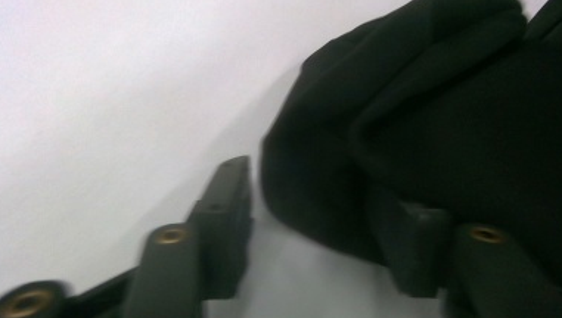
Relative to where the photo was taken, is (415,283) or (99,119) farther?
(99,119)

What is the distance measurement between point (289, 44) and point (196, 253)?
13.2cm

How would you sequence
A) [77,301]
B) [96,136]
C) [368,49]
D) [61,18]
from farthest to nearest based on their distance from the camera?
[61,18] > [96,136] > [368,49] > [77,301]

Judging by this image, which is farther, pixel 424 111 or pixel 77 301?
pixel 424 111

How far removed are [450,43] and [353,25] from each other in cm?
10.3

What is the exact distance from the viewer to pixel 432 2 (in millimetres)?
87

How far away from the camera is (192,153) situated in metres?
0.123

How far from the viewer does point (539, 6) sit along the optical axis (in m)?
0.218

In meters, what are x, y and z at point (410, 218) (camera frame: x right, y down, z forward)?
(0.029, 0.013, 0.071)

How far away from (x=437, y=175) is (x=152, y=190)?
91mm

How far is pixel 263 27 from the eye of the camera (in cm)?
17.2

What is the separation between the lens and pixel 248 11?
0.587ft

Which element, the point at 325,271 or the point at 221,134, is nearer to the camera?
the point at 325,271

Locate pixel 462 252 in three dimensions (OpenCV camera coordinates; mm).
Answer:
(37, 19, 64)

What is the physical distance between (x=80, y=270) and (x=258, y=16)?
147 mm

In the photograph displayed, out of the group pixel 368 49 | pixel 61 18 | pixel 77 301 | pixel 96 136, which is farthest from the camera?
pixel 61 18

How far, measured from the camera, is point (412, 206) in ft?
0.243

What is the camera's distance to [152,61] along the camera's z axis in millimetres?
148

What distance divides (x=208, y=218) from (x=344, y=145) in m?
0.042

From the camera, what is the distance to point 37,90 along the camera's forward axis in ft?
0.428

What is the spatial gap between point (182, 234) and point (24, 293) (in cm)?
2.8

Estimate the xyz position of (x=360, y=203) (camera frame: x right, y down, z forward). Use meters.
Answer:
(0.023, 0.013, 0.091)

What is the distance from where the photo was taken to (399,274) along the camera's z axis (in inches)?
2.96
